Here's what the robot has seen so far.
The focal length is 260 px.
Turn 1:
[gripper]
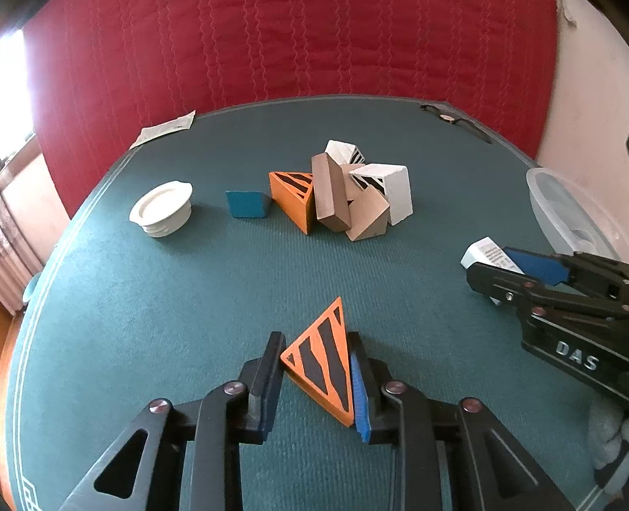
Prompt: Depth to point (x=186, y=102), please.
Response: approximately 467 millimetres

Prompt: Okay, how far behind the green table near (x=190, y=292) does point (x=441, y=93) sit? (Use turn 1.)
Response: approximately 360 millimetres

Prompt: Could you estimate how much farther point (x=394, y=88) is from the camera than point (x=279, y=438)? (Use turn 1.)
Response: approximately 417 millimetres

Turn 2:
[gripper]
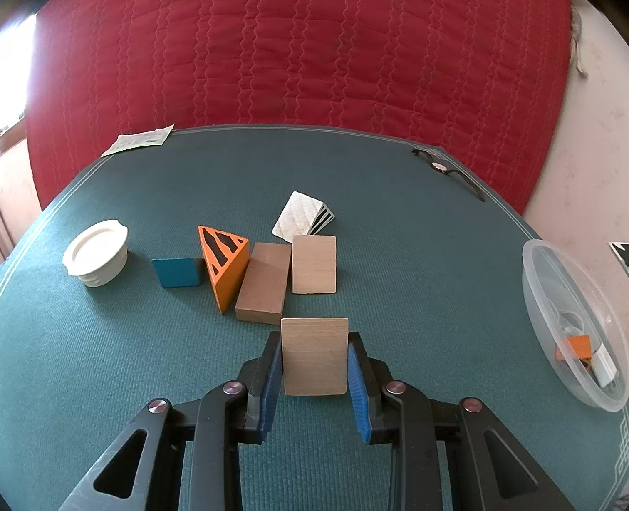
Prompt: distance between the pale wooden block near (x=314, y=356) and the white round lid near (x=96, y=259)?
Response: approximately 169 millimetres

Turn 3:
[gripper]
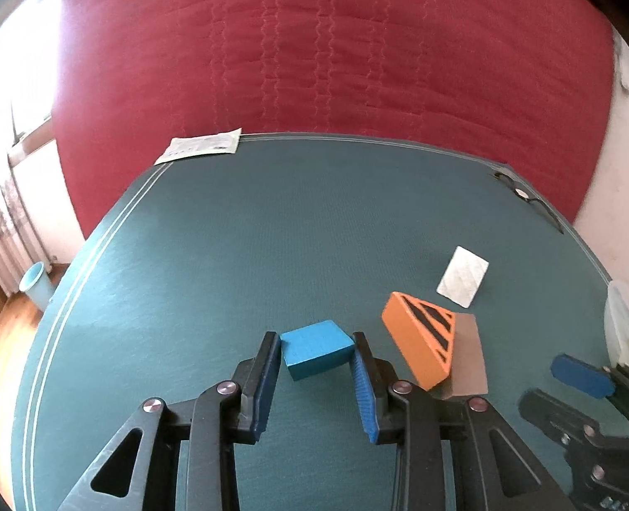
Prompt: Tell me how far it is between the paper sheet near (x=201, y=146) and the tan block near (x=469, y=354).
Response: approximately 453 millimetres

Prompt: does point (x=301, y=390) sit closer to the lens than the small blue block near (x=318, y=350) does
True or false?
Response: false

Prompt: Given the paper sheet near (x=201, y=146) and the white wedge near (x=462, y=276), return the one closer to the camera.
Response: the white wedge

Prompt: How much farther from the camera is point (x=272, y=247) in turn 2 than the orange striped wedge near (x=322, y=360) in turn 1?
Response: 81 millimetres

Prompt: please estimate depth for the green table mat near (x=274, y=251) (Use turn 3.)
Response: approximately 207 millimetres

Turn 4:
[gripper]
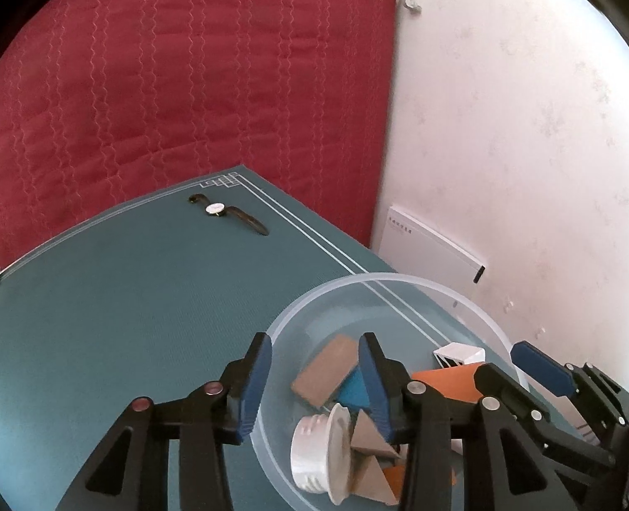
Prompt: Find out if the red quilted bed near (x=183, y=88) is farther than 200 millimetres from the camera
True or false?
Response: true

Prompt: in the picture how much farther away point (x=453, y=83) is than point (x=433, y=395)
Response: approximately 447 millimetres

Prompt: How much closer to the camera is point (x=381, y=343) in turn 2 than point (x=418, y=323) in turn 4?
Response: 85 millimetres

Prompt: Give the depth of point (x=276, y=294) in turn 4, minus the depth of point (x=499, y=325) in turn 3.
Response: 93 millimetres

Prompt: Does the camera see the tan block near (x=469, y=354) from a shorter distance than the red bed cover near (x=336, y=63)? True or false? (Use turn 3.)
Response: true

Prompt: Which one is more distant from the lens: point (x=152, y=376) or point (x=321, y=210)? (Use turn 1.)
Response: point (x=321, y=210)

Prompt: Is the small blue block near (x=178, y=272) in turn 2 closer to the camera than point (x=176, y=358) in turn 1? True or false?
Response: false

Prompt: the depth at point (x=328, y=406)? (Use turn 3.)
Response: approximately 119 millimetres

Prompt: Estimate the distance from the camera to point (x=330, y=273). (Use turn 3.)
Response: approximately 191 millimetres

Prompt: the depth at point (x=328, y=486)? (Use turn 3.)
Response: approximately 86 millimetres

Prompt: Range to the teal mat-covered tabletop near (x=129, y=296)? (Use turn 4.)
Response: approximately 229 millimetres

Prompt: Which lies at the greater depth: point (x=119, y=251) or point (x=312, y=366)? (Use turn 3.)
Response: point (x=119, y=251)

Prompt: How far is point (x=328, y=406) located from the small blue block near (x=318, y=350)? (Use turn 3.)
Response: approximately 42 millimetres

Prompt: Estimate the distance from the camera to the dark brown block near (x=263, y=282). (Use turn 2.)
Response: approximately 153 millimetres

